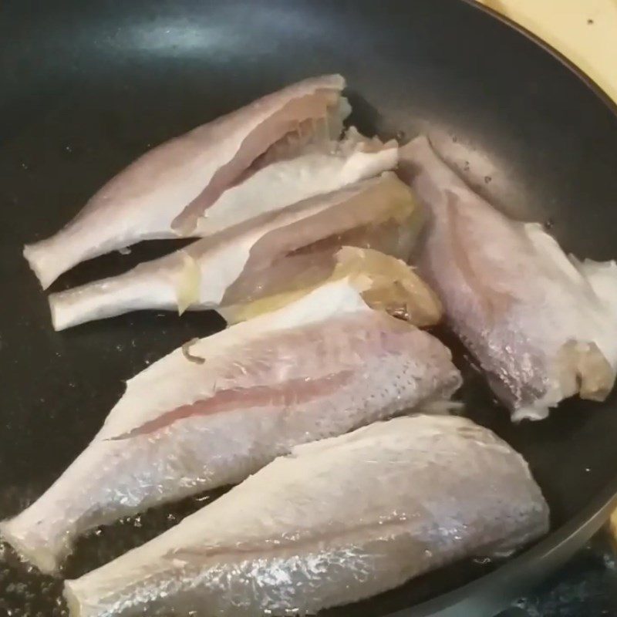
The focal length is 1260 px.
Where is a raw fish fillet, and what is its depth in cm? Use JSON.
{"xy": [253, 255], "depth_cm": 42.8}
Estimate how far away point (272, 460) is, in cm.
40.0
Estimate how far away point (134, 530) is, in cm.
40.1
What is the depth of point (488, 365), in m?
0.43
